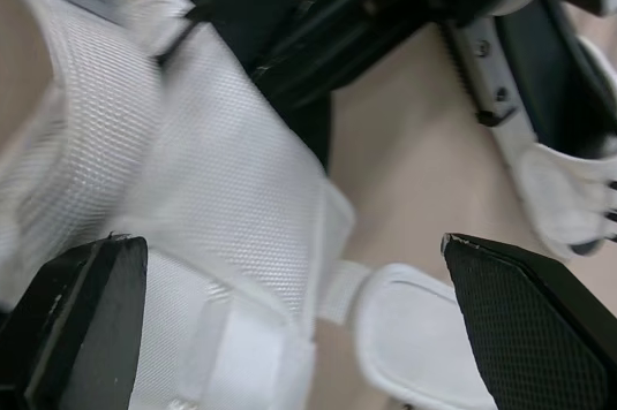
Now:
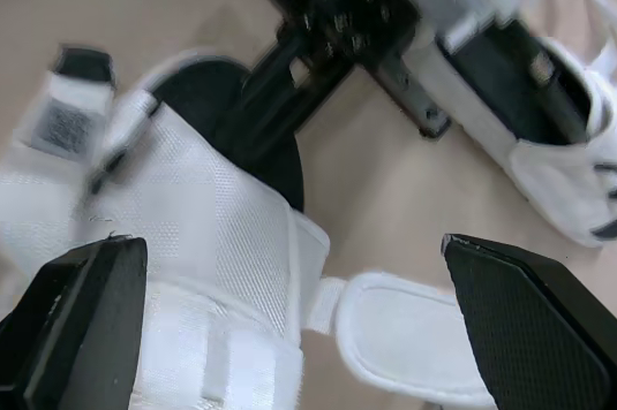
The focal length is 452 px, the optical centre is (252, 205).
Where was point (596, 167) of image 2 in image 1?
[611, 184]
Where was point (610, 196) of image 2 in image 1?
[607, 215]
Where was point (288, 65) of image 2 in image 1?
[363, 2]
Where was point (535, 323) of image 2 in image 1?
on the gripper
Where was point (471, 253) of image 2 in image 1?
on the gripper
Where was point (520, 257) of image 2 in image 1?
on the gripper
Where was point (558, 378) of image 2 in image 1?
on the gripper
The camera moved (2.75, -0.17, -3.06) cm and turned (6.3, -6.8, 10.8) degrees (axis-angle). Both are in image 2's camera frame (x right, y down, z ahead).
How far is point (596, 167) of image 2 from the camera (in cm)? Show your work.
In image 1: (611, 184)
Lens distortion: too large to triangulate
Estimated depth ~ 26.1 cm
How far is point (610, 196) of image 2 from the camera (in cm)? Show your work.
In image 1: (607, 215)
Lens distortion: too large to triangulate
Estimated depth ~ 27.5 cm
